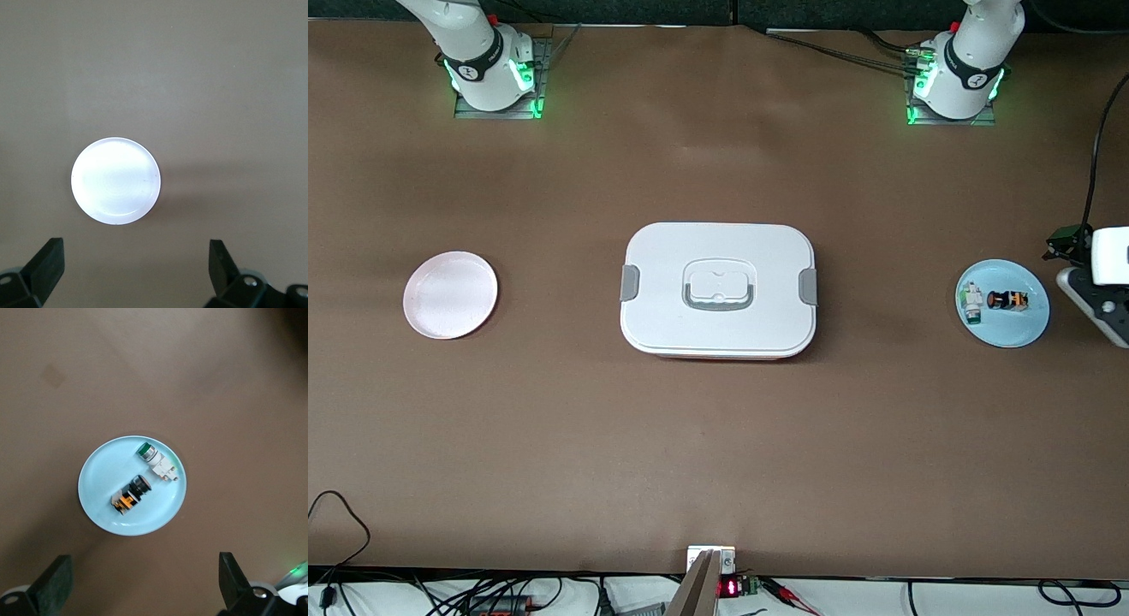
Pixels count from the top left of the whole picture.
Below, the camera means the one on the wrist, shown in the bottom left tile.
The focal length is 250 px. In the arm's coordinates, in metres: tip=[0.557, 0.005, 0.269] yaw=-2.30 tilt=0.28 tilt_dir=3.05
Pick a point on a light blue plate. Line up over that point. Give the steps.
Light blue plate: pixel (97, 493)
Spot straight below the gripper: (129, 452)
Error right in the picture ≈ -0.059 m
Error up in the picture ≈ -0.072 m
Picture right, in the arm's axes = (cos(yaw), sin(yaw)) = (cos(-2.30), sin(-2.30)) = (-0.666, -0.746)
Picture up, in the arm's axes = (-sin(yaw), cos(yaw)) = (0.746, -0.666)
Move = error right · picture right + error up · picture up = -0.059 · (-0.666, -0.746) + (-0.072) · (0.746, -0.666) = (-0.014, 0.092) m
Target = tip + move = (0.557, 0.005) + (-0.014, 0.092) = (0.543, 0.097) m
Length of the move = √((-0.014)² + 0.092²) = 0.093 m
Lined up before moving (within 0.02 m)? 0.093 ≥ 0.02, so no
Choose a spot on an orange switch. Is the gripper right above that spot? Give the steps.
Orange switch: pixel (130, 495)
Spot straight below the gripper: (129, 452)
Error right in the picture ≈ -0.003 m
Error up in the picture ≈ -0.064 m
Picture right, in the arm's axes = (cos(yaw), sin(yaw)) = (cos(-2.30), sin(-2.30)) = (-0.666, -0.746)
Picture up, in the arm's axes = (-sin(yaw), cos(yaw)) = (0.746, -0.666)
Move = error right · picture right + error up · picture up = -0.003 · (-0.666, -0.746) + (-0.064) · (0.746, -0.666) = (-0.046, 0.045) m
Target = tip + move = (0.557, 0.005) + (-0.046, 0.045) = (0.511, 0.050) m
Length of the move = √((-0.046)² + 0.045²) = 0.064 m
Lined up (within 0.02 m)? 0.064 ≥ 0.02, so no
